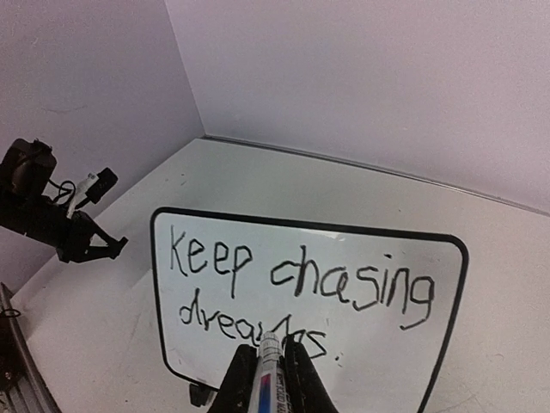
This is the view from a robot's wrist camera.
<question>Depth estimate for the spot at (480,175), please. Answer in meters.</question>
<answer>0.486 m</answer>
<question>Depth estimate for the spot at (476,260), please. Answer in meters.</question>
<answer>0.377 m</answer>
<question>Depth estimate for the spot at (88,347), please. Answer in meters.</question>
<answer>0.389 m</answer>
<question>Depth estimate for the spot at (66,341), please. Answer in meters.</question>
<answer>0.401 m</answer>
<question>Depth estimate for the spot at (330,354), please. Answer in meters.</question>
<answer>0.237 m</answer>
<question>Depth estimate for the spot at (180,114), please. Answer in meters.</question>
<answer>0.838 m</answer>
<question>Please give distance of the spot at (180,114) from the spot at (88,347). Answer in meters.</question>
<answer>0.680 m</answer>
